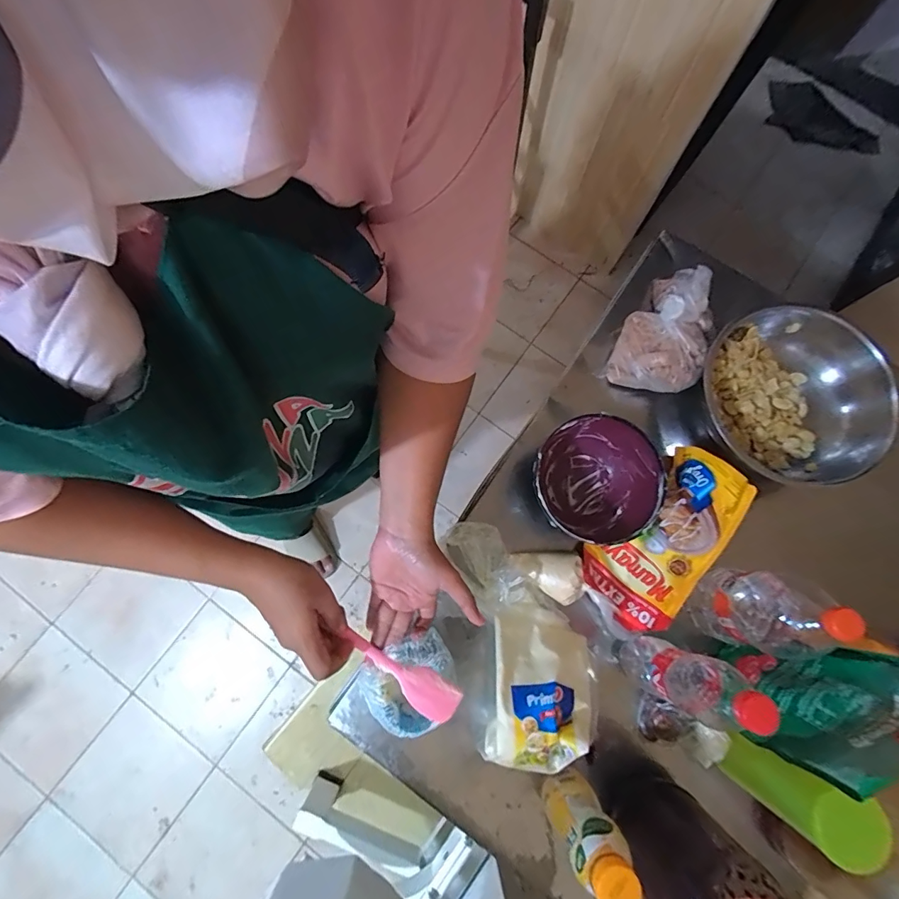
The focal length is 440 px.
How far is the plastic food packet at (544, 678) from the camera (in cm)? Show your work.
Endpoints: (548, 609), (533, 772)
Real size: about 19.6 cm
Apparent size = sqrt((548 - 533)^2 + (772 - 609)^2) = 164 px
Depth = focal length * real size / apparent size = 440 * 19.6 / 164 = 52.6 cm
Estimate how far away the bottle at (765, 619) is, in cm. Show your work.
Endpoints: (693, 590), (863, 639)
Real size: about 20.5 cm
Apparent size = sqrt((863 - 693)^2 + (639 - 590)^2) = 177 px
Depth = focal length * real size / apparent size = 440 * 20.5 / 177 = 51.0 cm
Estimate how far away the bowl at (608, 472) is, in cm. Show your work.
Endpoints: (533, 476), (666, 476)
Real size: about 18.0 cm
Apparent size = 666 - 533 = 133 px
Depth = focal length * real size / apparent size = 440 * 18.0 / 133 = 59.5 cm
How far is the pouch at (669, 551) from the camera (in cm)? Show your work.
Endpoints: (747, 478), (613, 614)
Real size: about 26.0 cm
Apparent size = sqrt((747 - 613)^2 + (614 - 478)^2) = 191 px
Depth = focal length * real size / apparent size = 440 * 26.0 / 191 = 59.9 cm
